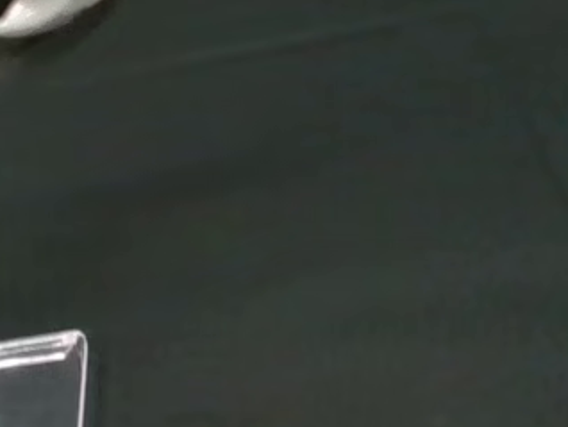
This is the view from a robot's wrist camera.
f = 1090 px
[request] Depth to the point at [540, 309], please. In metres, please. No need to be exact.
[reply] 0.42 metres
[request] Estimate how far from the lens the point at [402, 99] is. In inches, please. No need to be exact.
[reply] 21 inches
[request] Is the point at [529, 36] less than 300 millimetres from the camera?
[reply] no
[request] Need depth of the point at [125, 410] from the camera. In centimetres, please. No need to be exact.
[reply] 40 centimetres
